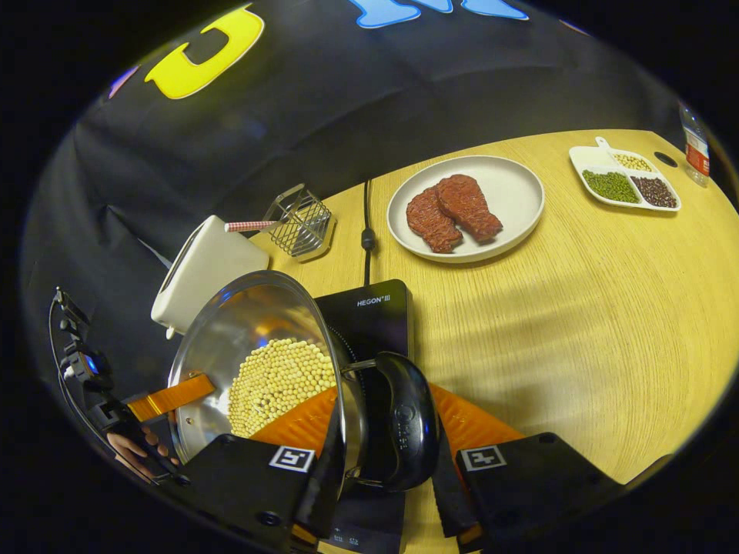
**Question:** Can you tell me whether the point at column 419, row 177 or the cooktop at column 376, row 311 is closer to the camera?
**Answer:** the cooktop at column 376, row 311

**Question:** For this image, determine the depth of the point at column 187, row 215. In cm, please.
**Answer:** around 49.1cm

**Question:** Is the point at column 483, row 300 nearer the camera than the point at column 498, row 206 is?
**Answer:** yes

